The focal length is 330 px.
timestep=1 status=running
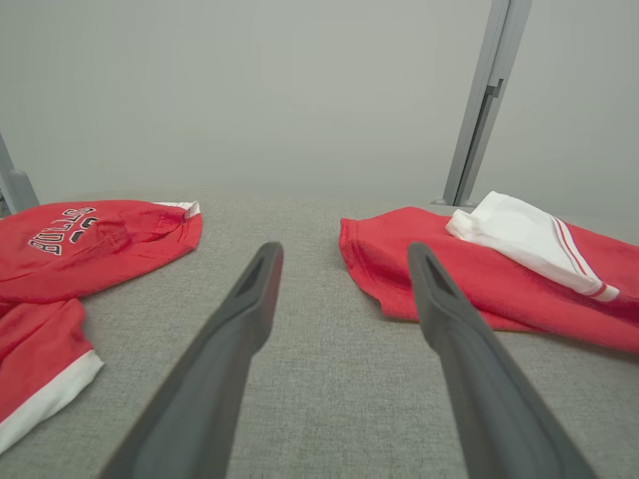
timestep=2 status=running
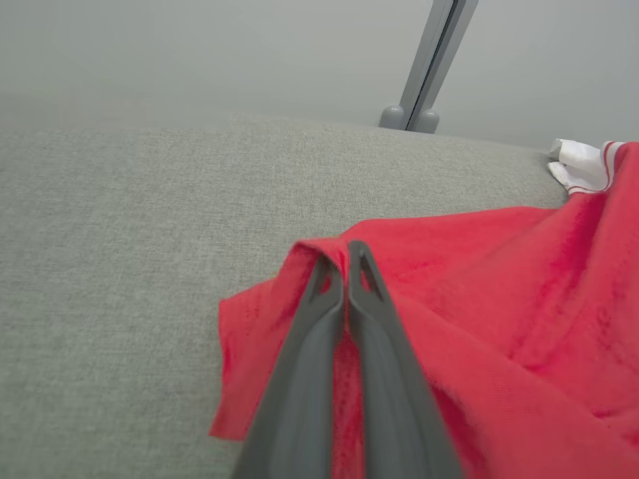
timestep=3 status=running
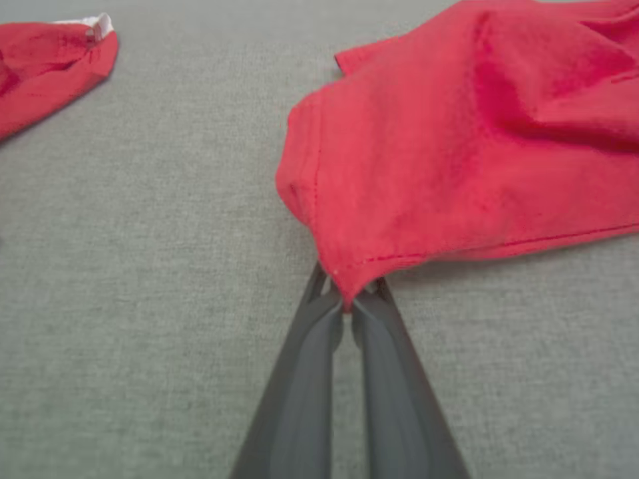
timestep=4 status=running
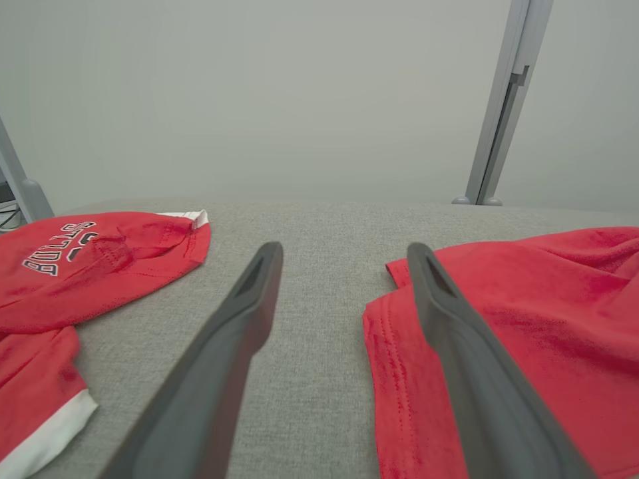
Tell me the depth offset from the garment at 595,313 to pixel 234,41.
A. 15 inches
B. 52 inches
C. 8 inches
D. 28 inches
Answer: A
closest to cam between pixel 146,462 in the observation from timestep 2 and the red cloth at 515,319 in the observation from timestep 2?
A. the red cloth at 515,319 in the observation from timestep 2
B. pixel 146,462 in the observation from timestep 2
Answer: B
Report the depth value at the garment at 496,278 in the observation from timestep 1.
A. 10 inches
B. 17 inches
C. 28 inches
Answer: A
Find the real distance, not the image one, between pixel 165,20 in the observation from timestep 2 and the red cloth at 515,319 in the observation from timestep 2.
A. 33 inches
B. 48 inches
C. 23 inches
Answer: C
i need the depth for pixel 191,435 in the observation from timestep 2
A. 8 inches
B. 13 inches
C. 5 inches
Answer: C
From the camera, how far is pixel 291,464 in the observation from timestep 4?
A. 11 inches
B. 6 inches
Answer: B
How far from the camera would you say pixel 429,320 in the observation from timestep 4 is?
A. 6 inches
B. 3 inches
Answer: B
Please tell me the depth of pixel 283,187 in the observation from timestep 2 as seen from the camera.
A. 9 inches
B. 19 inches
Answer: A
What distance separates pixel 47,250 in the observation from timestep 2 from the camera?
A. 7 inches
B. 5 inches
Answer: A
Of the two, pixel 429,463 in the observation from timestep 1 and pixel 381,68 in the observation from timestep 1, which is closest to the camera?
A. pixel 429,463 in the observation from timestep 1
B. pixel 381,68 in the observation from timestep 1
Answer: A
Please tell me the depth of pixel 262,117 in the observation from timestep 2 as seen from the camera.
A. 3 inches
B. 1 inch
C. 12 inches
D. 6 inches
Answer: C
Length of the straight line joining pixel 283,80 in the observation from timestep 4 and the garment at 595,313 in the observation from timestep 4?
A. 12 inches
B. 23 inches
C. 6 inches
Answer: B
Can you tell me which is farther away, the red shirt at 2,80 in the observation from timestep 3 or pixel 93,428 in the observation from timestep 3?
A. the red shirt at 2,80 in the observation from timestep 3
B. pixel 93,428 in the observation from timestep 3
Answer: A
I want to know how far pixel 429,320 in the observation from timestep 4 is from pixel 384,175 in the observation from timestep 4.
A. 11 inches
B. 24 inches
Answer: B
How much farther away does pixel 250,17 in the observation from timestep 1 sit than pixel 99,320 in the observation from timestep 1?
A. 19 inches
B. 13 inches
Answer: B
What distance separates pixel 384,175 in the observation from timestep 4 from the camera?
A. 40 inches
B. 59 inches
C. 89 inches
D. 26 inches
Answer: D
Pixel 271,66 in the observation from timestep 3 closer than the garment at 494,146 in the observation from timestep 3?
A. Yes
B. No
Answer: B
